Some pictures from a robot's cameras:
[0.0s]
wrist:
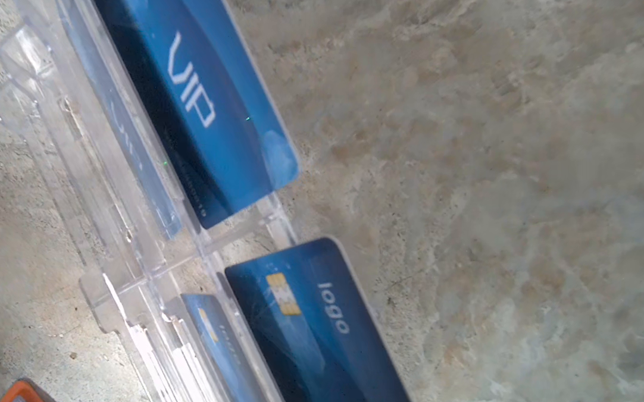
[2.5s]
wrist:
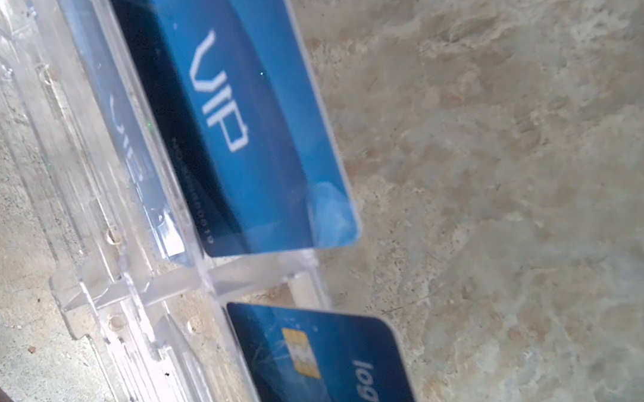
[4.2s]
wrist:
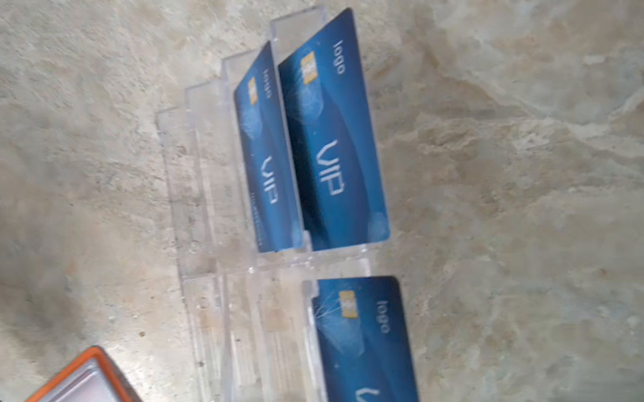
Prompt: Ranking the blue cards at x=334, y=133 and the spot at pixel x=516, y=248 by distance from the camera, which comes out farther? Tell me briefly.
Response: Looks like the spot at pixel x=516, y=248.

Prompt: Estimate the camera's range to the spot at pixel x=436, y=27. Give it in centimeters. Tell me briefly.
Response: Depth: 29.2cm.

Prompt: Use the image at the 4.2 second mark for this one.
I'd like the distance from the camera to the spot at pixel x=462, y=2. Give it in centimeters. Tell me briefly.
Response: About 29.5cm from the camera.

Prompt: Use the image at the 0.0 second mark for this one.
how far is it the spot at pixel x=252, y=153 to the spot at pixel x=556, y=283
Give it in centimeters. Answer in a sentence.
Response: It's about 16.8cm.

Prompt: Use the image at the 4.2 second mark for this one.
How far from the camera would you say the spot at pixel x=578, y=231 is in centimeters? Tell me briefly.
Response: Around 28.7cm.

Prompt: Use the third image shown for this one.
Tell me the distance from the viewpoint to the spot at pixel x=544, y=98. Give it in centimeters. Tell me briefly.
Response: Roughly 29.3cm from the viewpoint.

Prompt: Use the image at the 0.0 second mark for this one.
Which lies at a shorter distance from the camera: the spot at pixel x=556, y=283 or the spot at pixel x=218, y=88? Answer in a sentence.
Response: The spot at pixel x=218, y=88 is the nearer one.

